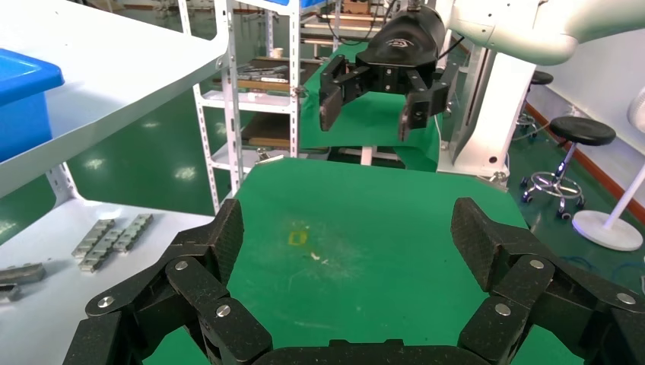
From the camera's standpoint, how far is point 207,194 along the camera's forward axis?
216.8 centimetres

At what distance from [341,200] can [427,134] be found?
89.4 centimetres

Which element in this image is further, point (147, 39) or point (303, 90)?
point (303, 90)

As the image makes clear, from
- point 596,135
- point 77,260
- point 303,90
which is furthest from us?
point 596,135

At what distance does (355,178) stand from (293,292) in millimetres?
352

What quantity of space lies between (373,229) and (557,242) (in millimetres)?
1957

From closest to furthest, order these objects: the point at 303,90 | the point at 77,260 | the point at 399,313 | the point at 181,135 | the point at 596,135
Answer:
the point at 399,313 → the point at 77,260 → the point at 303,90 → the point at 596,135 → the point at 181,135

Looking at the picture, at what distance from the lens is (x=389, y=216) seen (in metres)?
0.669

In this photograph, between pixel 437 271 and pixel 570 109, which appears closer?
pixel 437 271

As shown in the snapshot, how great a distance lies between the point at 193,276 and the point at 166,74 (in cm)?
44.8

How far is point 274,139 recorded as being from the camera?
1702 millimetres

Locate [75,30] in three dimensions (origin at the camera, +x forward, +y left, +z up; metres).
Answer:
(0.520, 0.393, 0.248)

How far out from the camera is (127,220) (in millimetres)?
776

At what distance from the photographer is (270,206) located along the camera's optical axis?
667 mm

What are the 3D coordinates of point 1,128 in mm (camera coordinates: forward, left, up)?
(255, 250, 45)

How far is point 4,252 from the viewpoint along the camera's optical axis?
26.94 inches

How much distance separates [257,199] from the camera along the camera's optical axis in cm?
68.3

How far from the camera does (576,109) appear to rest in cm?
291.6

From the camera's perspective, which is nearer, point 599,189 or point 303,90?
point 303,90

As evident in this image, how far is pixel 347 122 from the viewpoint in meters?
1.471

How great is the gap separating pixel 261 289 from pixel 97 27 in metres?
0.496

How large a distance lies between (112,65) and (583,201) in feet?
9.388

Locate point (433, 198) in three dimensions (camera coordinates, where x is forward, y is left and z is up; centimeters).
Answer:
(72.8, -24.2, -2.7)
